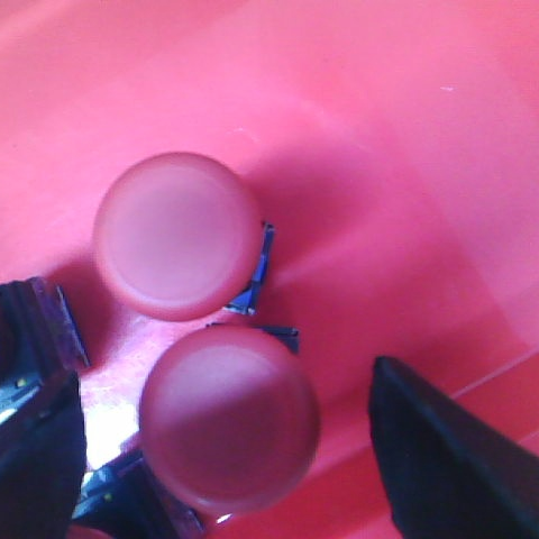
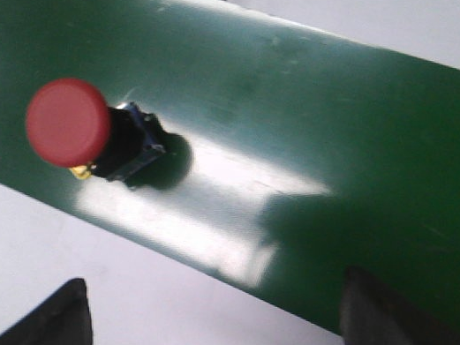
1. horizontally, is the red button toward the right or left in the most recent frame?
left
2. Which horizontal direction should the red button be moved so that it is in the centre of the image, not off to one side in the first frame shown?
right
